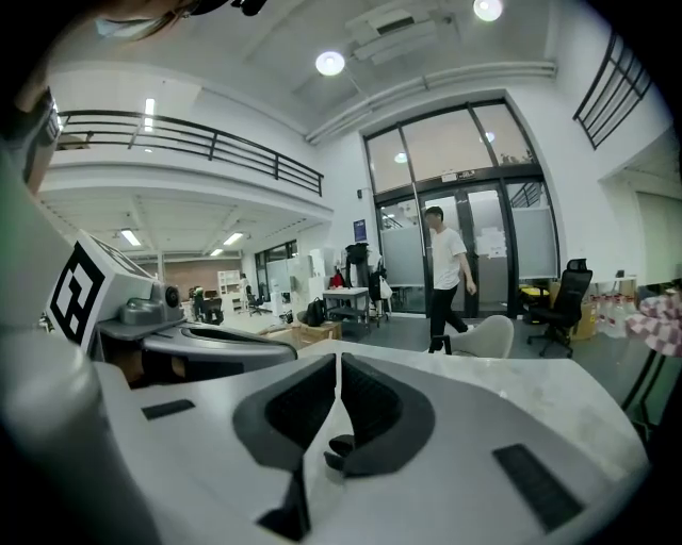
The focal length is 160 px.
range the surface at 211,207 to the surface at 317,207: 2.15 metres
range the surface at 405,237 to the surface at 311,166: 2.82 metres
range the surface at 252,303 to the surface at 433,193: 5.49 metres
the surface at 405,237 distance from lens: 3.03 metres
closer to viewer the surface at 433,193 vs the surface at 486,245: the surface at 486,245
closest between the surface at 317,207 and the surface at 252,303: the surface at 317,207
